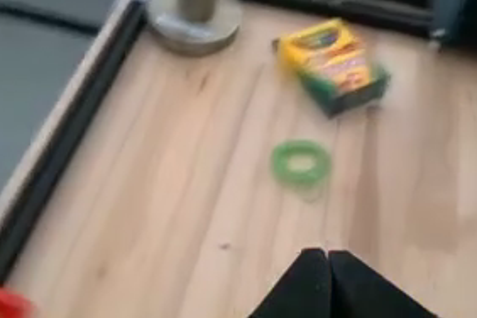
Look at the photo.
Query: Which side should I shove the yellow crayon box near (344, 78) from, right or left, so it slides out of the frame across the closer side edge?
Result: left
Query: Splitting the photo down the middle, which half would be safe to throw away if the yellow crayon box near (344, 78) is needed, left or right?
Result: left
